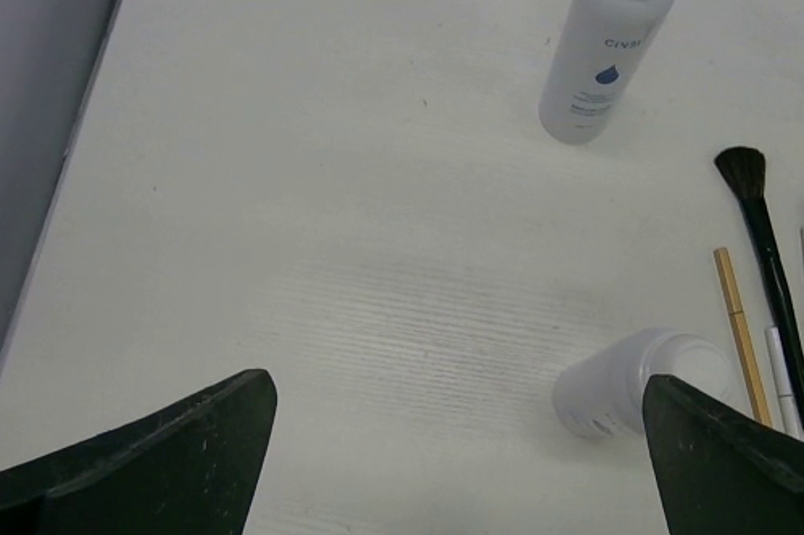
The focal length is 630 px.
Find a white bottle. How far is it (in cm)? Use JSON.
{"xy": [622, 0], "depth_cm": 25.9}
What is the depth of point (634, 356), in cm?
22.1
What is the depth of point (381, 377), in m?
0.344
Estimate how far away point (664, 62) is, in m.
0.398
